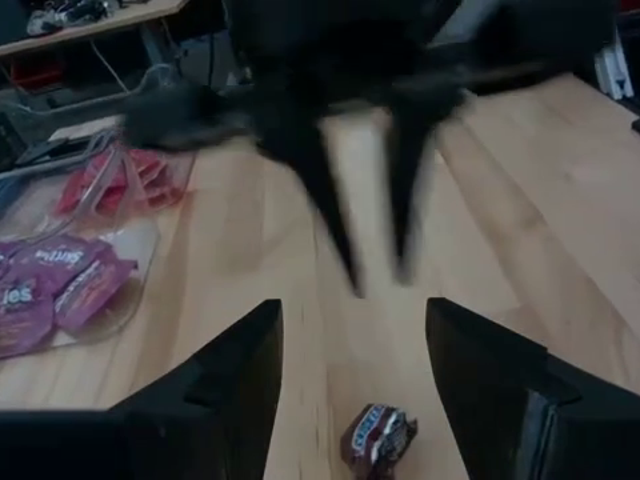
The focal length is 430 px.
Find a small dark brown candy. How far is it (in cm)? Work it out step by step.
Pixel: (379, 435)
Edge pixels: (348, 428), (400, 456)
Size in the image = sqrt((400 - 348)**2 + (456 - 428)**2) = 59 px
Physical size ~ 2.9 cm
Depth = focal length * physical size / size in the image = 430 * 2.9 / 59 = 21.1 cm
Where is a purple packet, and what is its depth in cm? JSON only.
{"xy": [80, 302], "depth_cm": 35.0}
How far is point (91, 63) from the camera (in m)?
2.356
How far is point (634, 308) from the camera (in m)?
0.265
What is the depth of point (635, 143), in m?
0.391
